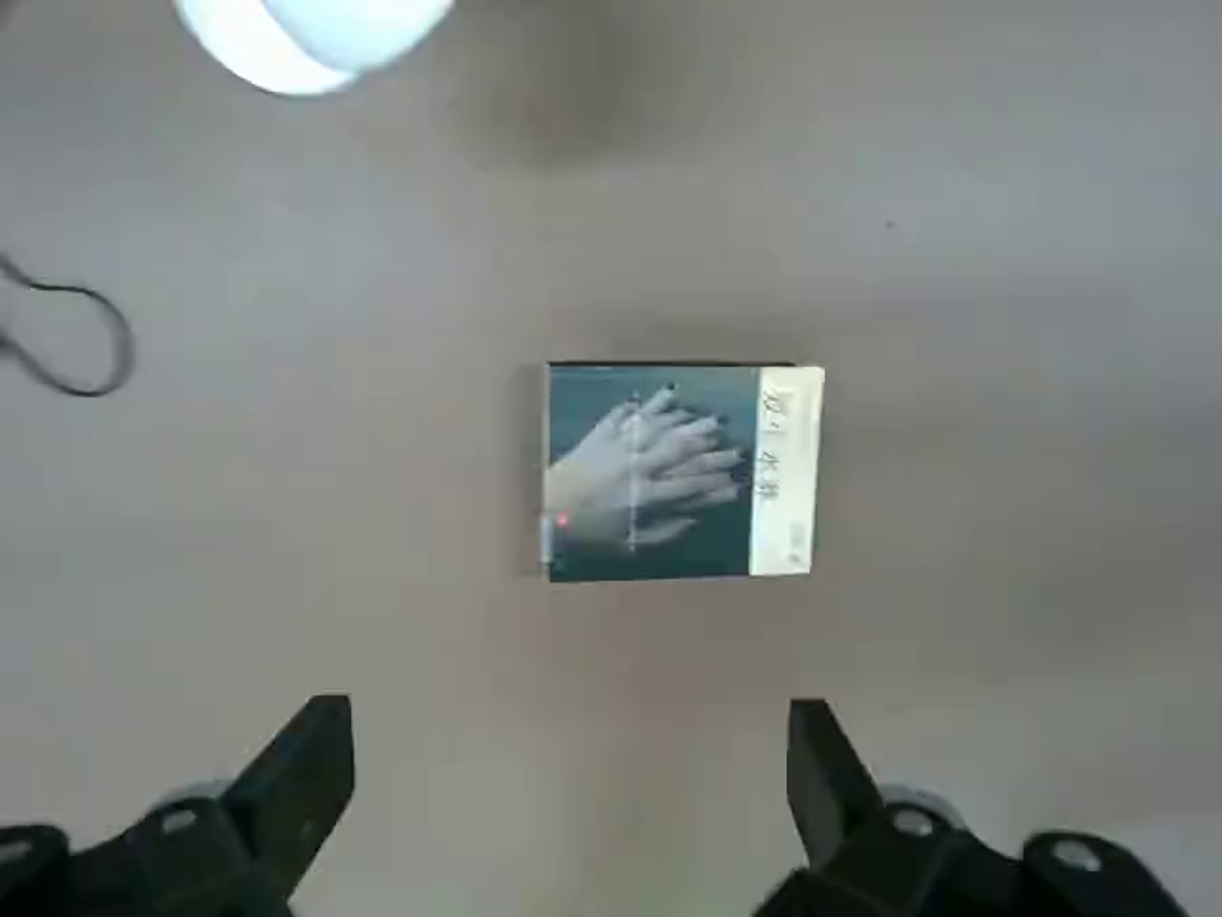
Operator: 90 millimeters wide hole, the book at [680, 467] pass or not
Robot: no
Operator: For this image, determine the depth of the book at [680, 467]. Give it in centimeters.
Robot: about 55.6 centimeters
